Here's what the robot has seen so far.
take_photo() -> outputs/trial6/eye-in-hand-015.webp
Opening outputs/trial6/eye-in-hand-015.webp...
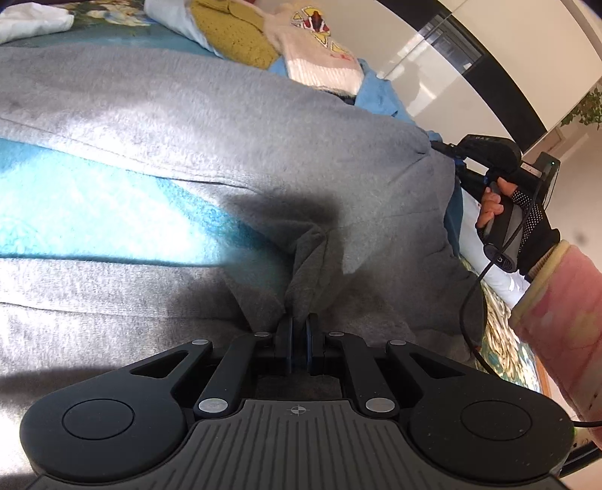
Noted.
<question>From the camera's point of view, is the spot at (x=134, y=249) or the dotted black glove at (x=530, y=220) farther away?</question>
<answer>the dotted black glove at (x=530, y=220)</answer>
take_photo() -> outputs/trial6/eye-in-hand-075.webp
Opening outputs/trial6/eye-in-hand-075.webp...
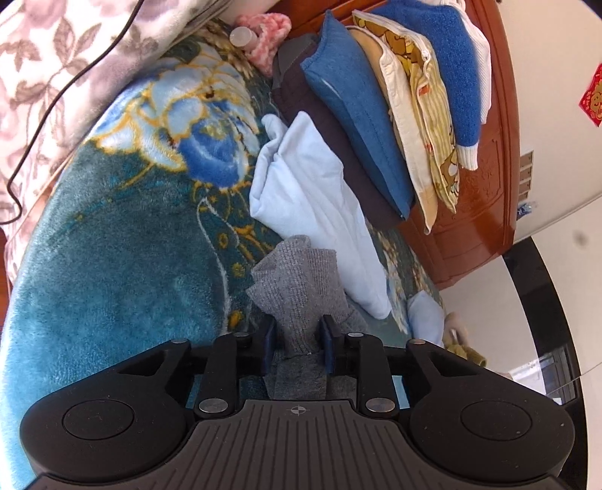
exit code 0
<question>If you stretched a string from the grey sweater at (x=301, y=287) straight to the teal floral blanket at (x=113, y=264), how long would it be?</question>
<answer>3.7 in</answer>
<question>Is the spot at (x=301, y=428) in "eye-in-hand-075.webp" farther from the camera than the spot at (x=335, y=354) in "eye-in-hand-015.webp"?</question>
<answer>nope</answer>
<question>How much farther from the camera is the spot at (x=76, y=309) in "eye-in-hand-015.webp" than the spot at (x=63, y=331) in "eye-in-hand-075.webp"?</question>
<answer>1.1 in</answer>
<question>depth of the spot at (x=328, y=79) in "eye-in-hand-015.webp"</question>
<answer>15.8 in</answer>
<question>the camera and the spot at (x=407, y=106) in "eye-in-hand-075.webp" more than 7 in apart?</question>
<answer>yep</answer>
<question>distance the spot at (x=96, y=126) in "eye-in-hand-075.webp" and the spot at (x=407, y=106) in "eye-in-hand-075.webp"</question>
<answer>14.4 in</answer>
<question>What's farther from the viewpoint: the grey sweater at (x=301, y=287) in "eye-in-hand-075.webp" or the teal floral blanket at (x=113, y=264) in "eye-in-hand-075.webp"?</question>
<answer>the grey sweater</answer>
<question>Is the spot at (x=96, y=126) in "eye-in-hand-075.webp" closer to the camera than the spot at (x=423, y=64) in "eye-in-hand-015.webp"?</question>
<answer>yep</answer>
